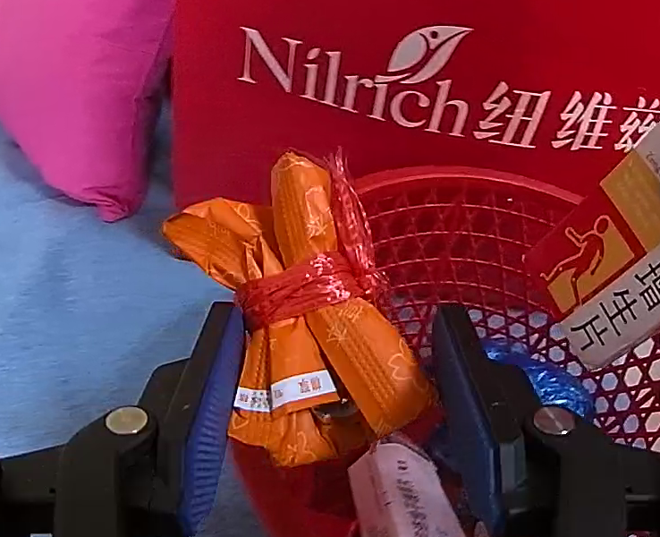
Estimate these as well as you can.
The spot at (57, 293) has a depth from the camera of 36.3 centimetres.
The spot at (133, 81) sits 39.4 centimetres from the camera.
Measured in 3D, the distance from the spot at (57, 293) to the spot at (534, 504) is 36.9 centimetres.
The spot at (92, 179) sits 42.7 centimetres from the camera.
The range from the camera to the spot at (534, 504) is 7.1 centimetres.
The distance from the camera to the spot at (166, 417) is 8.7 centimetres.
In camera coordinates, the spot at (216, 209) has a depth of 13.0 centimetres.
